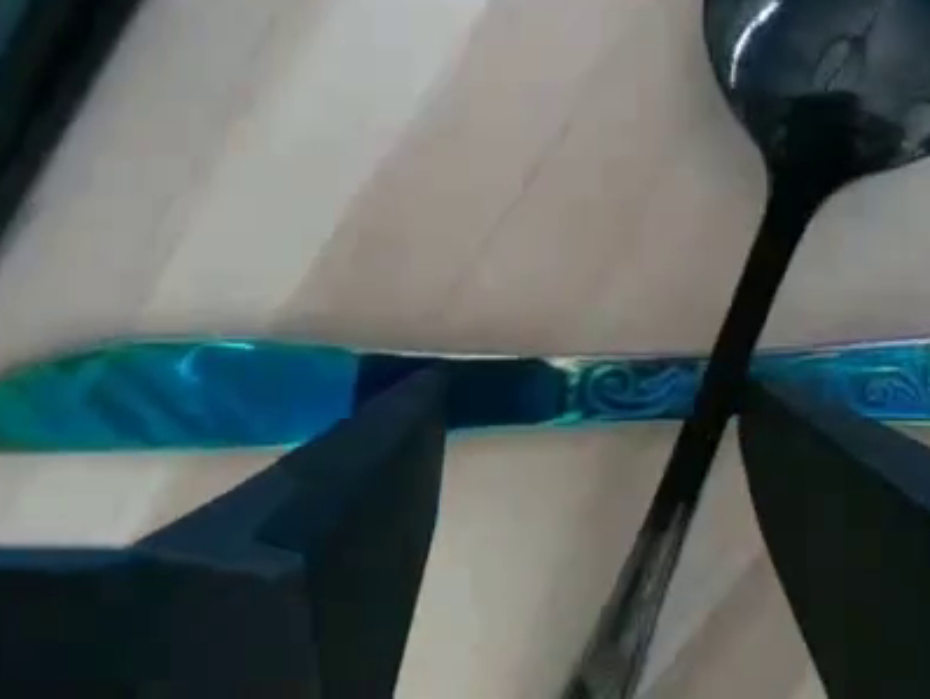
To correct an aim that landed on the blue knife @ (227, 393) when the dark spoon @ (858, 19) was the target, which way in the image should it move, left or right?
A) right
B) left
A) right
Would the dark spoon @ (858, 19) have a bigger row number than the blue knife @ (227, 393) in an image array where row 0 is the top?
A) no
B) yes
A) no
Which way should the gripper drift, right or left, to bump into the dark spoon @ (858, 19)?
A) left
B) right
B) right
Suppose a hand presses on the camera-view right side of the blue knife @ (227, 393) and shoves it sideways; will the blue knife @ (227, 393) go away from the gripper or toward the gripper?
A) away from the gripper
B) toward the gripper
A) away from the gripper
